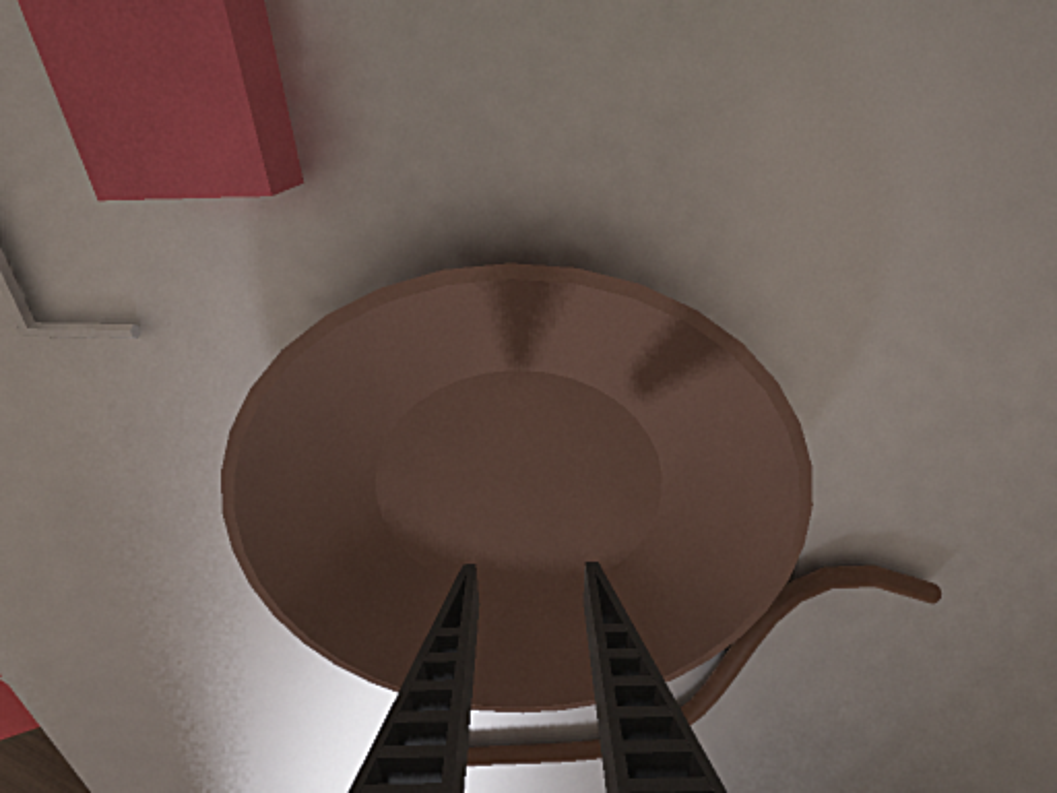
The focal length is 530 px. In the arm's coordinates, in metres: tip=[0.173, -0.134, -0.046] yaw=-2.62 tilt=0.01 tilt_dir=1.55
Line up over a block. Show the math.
Block: at (170, 96)
Going straight down, the gripper lands at: (530, 517)
Error right in the image ≈ -0.061 m
Error up in the image ≈ 0.109 m
Image right, in the arm's axes = (cos(yaw), sin(yaw)) = (cos(-2.62), sin(-2.62)) = (-0.867, -0.498)
Image up, in the arm's axes = (-sin(yaw), cos(yaw)) = (0.498, -0.867)
Move = error right * image right + error up * image up = -0.061 * (-0.867, -0.498) + 0.109 * (0.498, -0.867) = (0.107, -0.064) m
New position = tip + move = (0.173, -0.134) + (0.107, -0.064) = (0.280, -0.198) m
Length of the move = sqrt(0.107^2 + (-0.064)^2) = 0.125 m
Lined up before moving (within 0.02 m)? 0.125 >= 0.02, so no
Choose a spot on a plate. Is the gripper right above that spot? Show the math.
Plate: at (515, 478)
Going straight down, the gripper lands at: (530, 517)
Error right in the image ≈ -0.005 m
Error up in the image ≈ 0.014 m
Image right, in the arm's axes = (cos(yaw), sin(yaw)) = (cos(-2.62), sin(-2.62)) = (-0.867, -0.498)
Image up, in the arm's axes = (-sin(yaw), cos(yaw)) = (0.498, -0.867)
Move = error right * image right + error up * image up = -0.005 * (-0.867, -0.498) + 0.014 * (0.498, -0.867) = (0.011, -0.010) m
New position = tip + move = (0.173, -0.134) + (0.011, -0.010) = (0.184, -0.144) m
Length of the move = sqrt(0.011^2 + (-0.010)^2) = 0.015 m
Lined up (within 0.02 m)? 0.015 < 0.02, so yes
